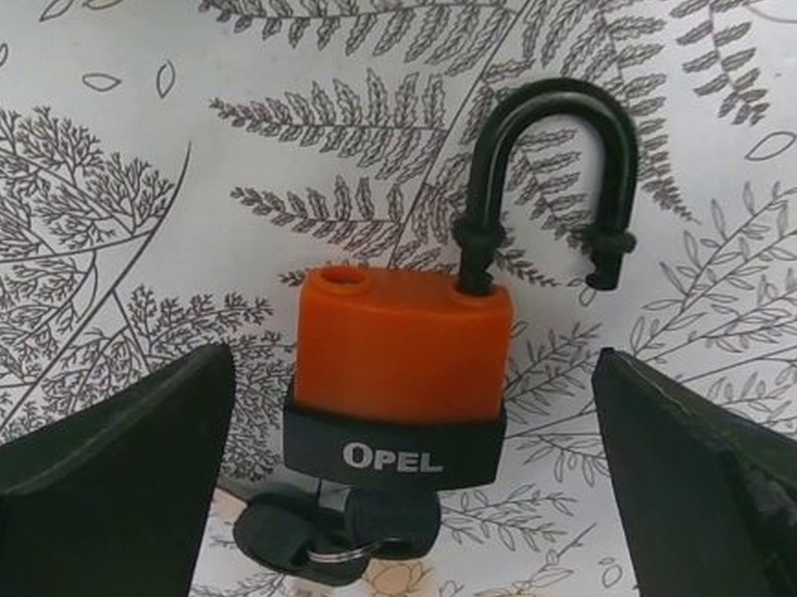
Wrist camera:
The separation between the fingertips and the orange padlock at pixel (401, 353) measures 1.3 centimetres.
